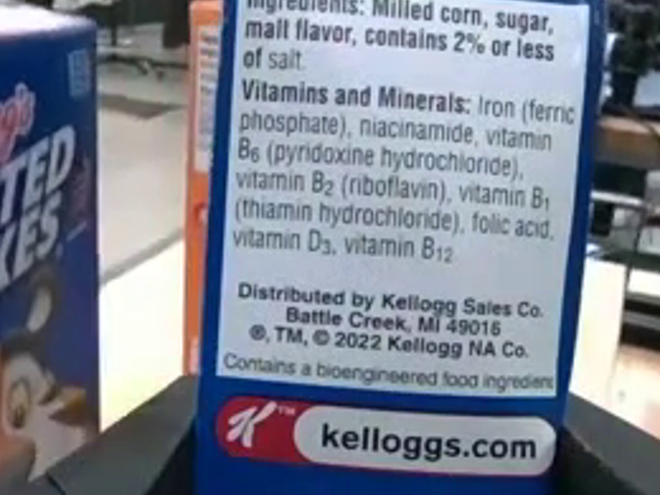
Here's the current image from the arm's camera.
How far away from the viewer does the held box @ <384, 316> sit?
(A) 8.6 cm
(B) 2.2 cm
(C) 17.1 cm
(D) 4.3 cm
A
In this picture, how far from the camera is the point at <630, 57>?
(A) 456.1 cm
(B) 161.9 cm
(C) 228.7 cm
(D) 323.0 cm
B
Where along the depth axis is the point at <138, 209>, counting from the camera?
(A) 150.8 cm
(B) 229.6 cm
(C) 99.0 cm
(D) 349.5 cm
D
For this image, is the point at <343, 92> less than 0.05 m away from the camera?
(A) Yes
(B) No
B
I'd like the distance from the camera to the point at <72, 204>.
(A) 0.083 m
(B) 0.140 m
B
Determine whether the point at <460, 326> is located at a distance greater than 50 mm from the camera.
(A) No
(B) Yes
B
